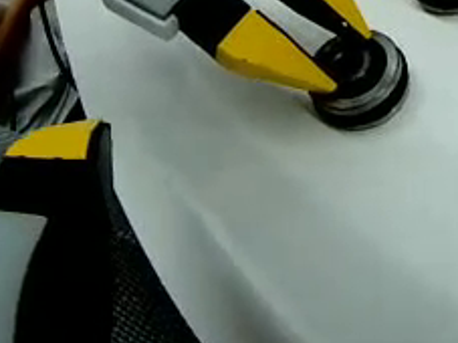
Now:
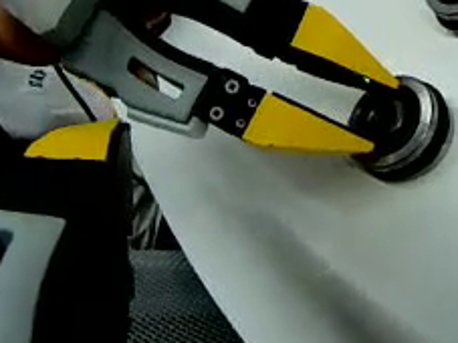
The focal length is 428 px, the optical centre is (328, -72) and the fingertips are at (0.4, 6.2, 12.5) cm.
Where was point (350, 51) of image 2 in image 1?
out of view
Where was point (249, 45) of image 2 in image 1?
out of view
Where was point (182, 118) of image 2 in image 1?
[161, 13]
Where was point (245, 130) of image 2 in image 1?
[222, 39]
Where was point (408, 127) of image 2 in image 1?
[370, 78]
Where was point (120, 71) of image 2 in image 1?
out of view
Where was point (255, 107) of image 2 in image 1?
[237, 20]
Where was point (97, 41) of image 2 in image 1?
out of view
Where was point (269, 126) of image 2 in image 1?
[246, 41]
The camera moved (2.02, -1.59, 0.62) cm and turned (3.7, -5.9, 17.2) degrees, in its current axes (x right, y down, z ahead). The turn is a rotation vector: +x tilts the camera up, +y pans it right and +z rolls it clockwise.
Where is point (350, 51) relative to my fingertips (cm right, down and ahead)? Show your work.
Match in image 1: out of view, so can't triangulate
Depth ~ 16.0 cm
Right of the camera = (x - centre x) * depth / focal length = (350 - 328) * 16.0 / 428 = 0.8 cm
Down from the camera = (y - centre y) * depth / focal length = (51 - (-72)) * 16.0 / 428 = 4.6 cm
From the fingertips = (right, down, depth) - fingertips = (0.8, 4.6, 16.0) - (0.4, 6.2, 12.5) = (0.4, -1.6, 3.5) cm
If I closed now, would that point be between the fingertips? no
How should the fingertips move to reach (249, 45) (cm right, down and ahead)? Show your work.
Match in image 1: out of view, so can't triangulate
Depth ~ 17.9 cm
Right of the camera ~ -3.5 cm
Down from the camera ~ 5.1 cm
From the fingertips = (right, down, depth) - fingertips = (-3.5, 5.1, 17.9) - (0.4, 6.2, 12.5) = (-3.9, -1.1, 5.4) cm
If I closed now, would that point be between the fingertips? no
